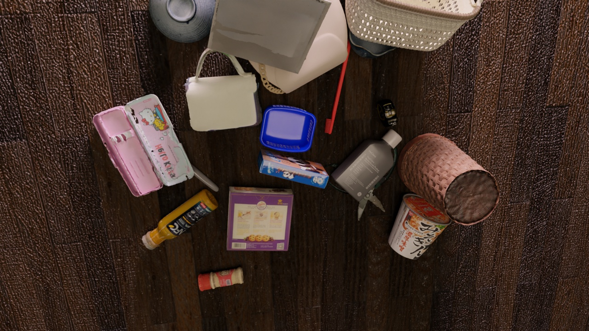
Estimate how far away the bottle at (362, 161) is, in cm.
97.2
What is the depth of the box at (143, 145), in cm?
91.2
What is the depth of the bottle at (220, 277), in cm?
103.6
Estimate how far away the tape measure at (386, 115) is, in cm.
94.5
